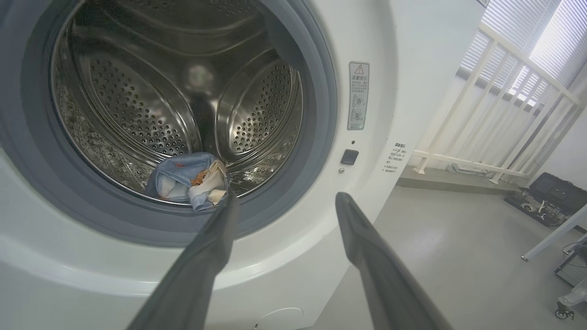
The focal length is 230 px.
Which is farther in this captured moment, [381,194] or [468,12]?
[381,194]

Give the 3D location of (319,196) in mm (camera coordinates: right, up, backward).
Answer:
(41, -54, -329)

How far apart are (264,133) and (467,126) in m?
1.323

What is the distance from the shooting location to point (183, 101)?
0.499 meters

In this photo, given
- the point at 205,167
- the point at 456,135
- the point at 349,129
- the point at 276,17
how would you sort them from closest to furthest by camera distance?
the point at 276,17 → the point at 349,129 → the point at 205,167 → the point at 456,135

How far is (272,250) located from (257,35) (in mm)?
406

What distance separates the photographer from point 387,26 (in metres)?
0.222

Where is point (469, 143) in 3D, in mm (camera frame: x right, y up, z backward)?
(1112, 102, -1365)

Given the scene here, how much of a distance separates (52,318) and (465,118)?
5.606 ft

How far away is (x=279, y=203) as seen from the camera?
311 mm

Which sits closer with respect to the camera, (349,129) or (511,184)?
(349,129)

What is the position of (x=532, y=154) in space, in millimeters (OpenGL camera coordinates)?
(1699, 38, -1492)

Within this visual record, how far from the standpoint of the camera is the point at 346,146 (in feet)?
0.974

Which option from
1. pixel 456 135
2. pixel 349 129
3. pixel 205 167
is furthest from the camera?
pixel 456 135

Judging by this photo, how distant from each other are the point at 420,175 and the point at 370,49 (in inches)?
53.05

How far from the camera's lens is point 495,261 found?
927mm

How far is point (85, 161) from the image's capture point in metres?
0.276

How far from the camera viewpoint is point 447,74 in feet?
0.876

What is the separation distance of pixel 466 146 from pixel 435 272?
3.126 ft

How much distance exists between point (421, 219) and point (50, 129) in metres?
1.258

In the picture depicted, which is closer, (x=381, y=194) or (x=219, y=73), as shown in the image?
(x=381, y=194)

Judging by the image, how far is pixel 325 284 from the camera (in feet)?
1.416

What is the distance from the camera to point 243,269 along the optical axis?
0.344m
